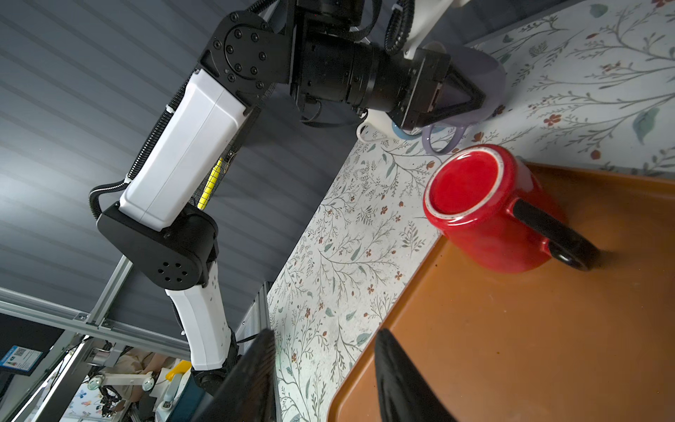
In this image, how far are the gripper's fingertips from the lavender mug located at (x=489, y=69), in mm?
Approx. 323 mm
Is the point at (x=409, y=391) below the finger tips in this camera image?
Yes
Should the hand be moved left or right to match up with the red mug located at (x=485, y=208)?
Right
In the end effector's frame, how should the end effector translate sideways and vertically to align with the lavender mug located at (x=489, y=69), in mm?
Right 191 mm, up 96 mm
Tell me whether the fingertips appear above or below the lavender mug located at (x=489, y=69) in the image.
Below
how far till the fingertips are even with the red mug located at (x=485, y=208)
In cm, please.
Approx. 10 cm
